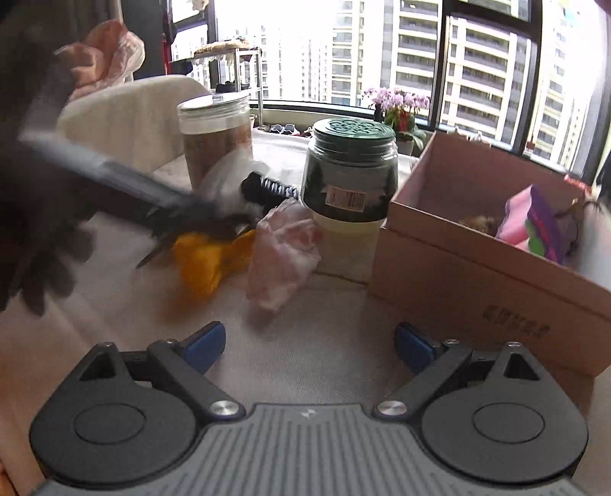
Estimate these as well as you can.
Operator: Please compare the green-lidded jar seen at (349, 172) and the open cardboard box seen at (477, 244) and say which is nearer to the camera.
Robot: The open cardboard box.
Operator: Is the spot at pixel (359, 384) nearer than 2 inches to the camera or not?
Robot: No.
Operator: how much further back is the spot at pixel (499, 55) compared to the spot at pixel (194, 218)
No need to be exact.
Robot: 43 inches.
